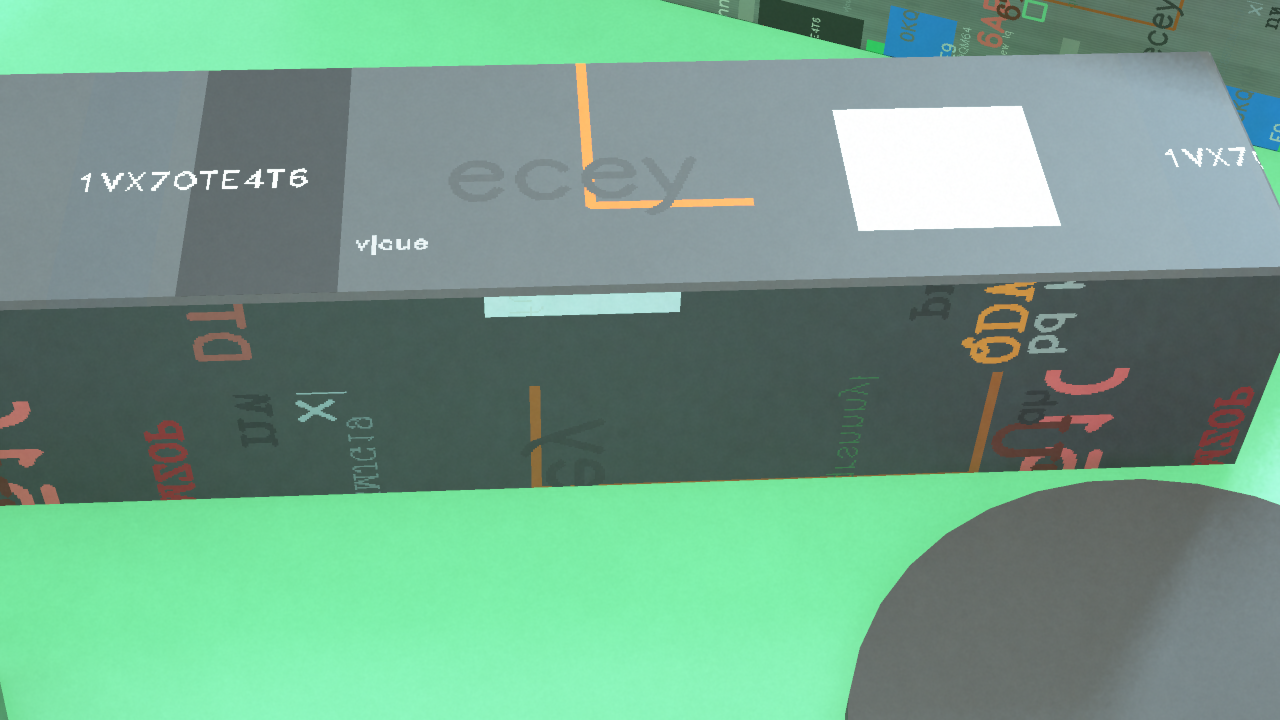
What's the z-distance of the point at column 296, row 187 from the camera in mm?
Approx. 242 millimetres
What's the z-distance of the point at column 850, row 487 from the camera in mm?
Approx. 261 millimetres
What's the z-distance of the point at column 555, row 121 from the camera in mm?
Approx. 253 millimetres
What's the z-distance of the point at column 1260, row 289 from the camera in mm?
Approx. 239 millimetres
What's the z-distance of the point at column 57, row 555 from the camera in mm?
Approx. 249 millimetres
